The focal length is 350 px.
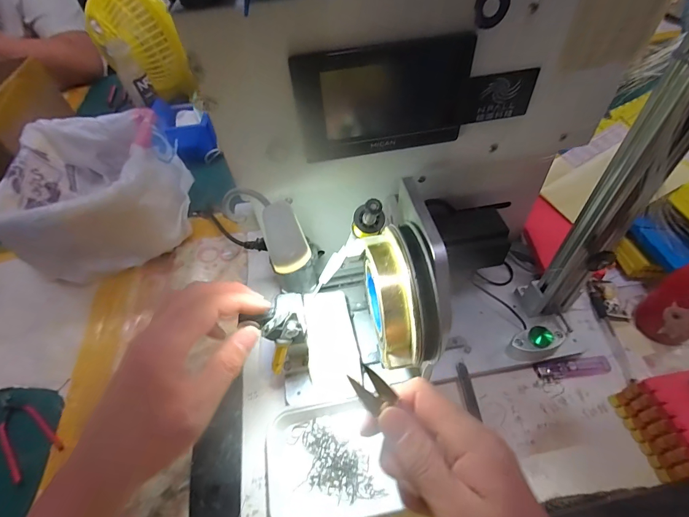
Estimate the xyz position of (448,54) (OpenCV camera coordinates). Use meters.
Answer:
(0.078, -0.152, 0.260)

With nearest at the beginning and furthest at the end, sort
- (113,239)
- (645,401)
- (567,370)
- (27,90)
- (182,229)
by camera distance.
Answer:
(645,401) → (567,370) → (113,239) → (182,229) → (27,90)

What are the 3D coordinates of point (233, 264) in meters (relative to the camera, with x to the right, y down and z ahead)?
(-0.171, 0.010, 0.538)

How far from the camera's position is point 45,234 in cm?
47.0

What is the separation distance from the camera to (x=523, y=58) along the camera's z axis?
0.901 feet

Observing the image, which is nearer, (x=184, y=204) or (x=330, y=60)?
(x=330, y=60)

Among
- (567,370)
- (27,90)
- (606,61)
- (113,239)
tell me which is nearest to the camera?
(606,61)

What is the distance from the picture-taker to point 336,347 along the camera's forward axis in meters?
0.416

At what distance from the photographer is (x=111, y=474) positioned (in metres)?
0.223

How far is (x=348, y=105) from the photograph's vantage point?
27.4cm

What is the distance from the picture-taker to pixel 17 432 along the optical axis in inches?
15.80

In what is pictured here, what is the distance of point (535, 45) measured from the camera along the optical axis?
0.886 feet

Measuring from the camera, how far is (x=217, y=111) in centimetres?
26.3

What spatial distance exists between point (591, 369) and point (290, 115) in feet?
1.371

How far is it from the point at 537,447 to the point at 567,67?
0.356 metres

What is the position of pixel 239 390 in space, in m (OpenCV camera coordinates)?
(-0.121, 0.152, 0.401)

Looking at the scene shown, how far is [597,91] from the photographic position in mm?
310

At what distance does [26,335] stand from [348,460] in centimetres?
48.1

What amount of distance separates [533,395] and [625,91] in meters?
0.316

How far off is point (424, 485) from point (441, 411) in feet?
0.140

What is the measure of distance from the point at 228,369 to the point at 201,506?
19.2 centimetres

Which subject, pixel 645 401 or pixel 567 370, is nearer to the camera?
pixel 645 401

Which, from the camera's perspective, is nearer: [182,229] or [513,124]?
[513,124]
